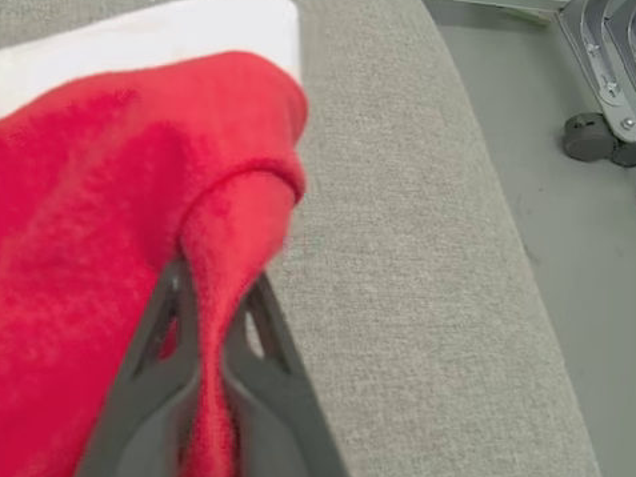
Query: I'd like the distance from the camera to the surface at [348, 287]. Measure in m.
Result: 0.230m
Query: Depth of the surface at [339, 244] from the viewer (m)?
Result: 0.237m
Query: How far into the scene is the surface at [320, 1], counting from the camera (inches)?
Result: 12.1in
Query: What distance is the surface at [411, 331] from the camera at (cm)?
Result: 23.2cm
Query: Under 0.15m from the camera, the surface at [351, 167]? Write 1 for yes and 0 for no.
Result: 0
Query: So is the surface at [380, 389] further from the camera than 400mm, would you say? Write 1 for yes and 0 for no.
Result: 0
